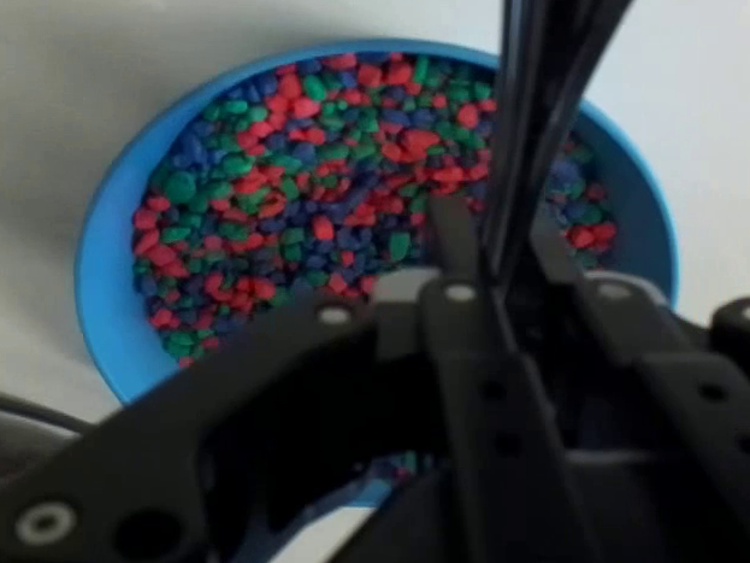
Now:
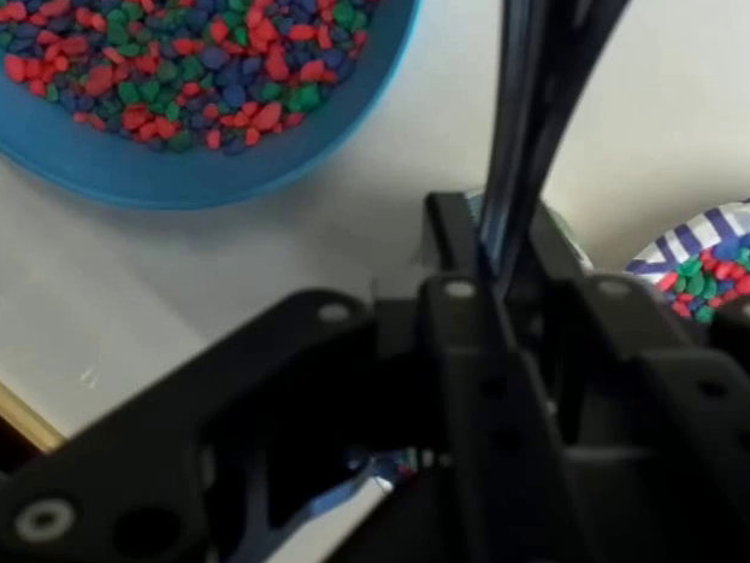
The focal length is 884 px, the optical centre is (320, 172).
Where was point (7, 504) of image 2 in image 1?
on the gripper
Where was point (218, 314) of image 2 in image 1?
hidden
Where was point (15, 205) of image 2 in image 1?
hidden
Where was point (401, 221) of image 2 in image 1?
hidden
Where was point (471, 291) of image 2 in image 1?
on the gripper
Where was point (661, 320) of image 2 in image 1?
on the gripper
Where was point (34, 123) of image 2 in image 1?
hidden
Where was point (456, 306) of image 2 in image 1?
on the gripper
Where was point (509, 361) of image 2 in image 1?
on the gripper
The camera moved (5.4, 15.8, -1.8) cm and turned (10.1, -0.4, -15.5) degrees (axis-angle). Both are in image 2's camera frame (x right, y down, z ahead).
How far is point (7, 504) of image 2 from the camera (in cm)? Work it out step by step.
In image 1: it moves with the camera, so can't triangulate
Estimated depth ≈ 8.6 cm
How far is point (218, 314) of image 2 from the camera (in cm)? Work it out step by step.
In image 1: hidden, so can't triangulate
Estimated depth ≈ 38.7 cm
